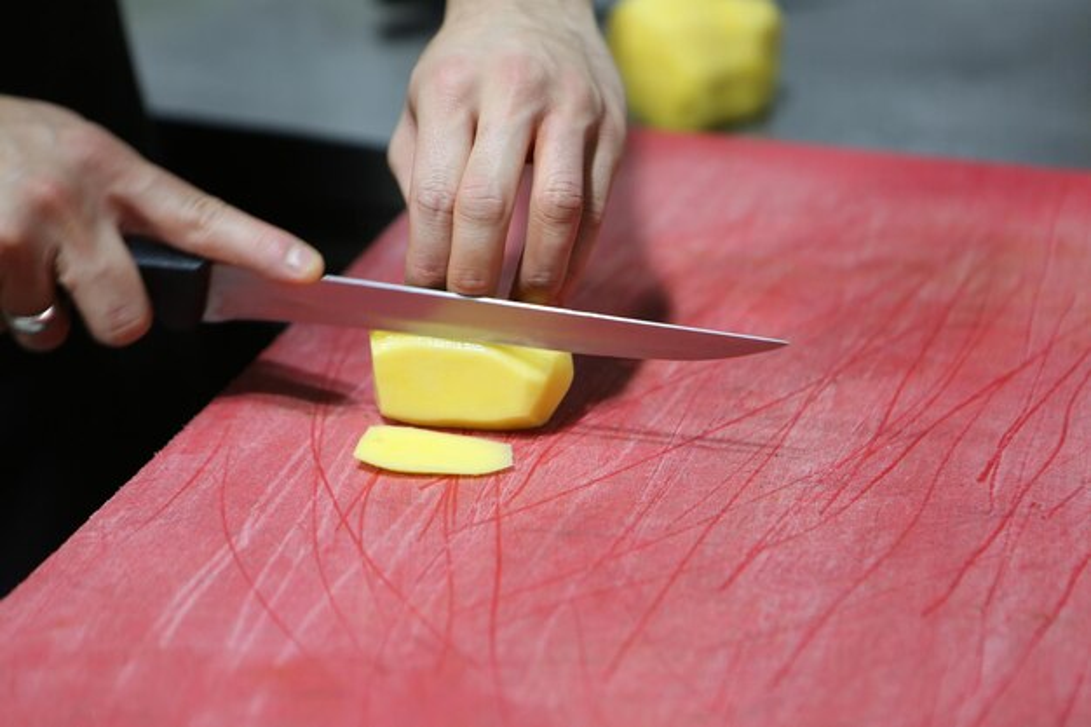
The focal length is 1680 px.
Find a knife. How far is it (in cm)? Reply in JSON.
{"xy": [412, 312], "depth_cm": 61.7}
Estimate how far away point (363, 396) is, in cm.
65.7
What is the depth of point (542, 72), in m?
0.62
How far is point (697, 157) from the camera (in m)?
0.81
